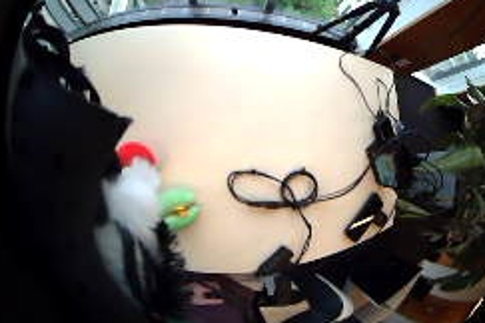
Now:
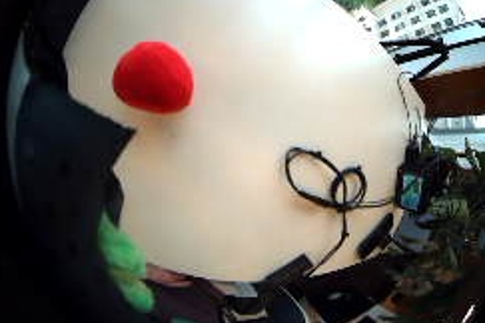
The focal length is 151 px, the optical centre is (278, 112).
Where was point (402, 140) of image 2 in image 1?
[363, 121]
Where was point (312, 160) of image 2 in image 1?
[253, 176]
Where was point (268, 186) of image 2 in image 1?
[225, 201]
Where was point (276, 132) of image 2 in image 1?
[217, 165]
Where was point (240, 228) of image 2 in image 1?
[219, 232]
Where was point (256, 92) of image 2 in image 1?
[195, 144]
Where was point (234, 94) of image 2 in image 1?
[182, 151]
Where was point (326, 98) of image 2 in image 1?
[250, 125]
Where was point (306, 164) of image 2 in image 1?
[250, 180]
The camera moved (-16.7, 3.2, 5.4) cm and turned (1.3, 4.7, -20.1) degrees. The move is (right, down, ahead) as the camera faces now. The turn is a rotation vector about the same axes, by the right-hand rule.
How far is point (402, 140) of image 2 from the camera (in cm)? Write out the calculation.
Match in image 1: (363, 121)
Lens distortion: too large to triangulate
Depth ≈ 34.3 cm
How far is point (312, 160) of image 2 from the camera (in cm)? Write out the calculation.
Match in image 1: (253, 176)
Lens distortion: small
Without the rotation = (253, 176) rotated by (-1.3, -4.7, 20.1) degrees = (218, 166)
Disparity in x = 218 - 312 = -94 px
Pixels from centre = 218 - 278 = -60 px
Depth = (focal length * move right - pixels from centre * move ahead) / disparity = (151 * (-16.7) - (-60) * 5.4) / (-94) = (-2521.7 - (-324)) / (-94) = -2197.7 / (-94) = 23.4 cm
